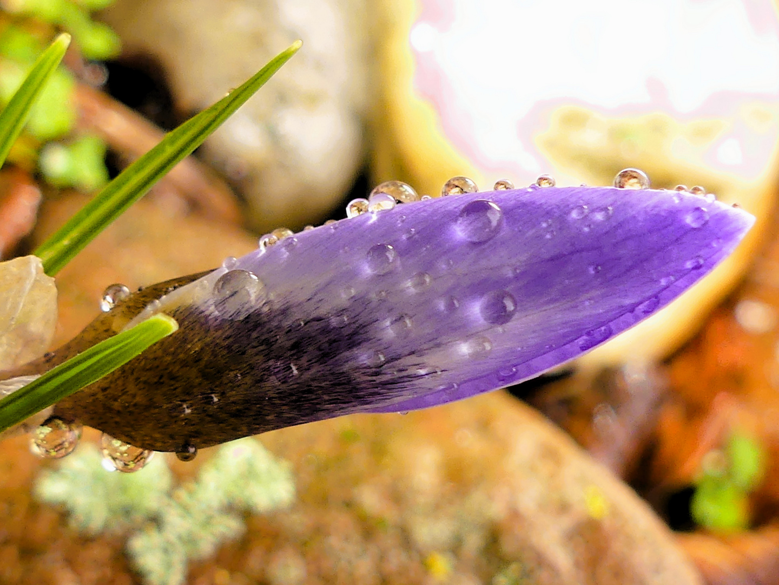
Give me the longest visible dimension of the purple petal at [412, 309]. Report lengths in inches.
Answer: 1.3 inches
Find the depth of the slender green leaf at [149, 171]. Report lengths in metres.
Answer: 0.055 metres
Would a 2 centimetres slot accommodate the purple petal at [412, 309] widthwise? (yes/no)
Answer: yes
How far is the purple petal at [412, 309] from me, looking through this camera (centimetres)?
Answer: 4.5 centimetres
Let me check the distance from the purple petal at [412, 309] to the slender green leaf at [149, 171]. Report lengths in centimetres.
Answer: 2.0 centimetres
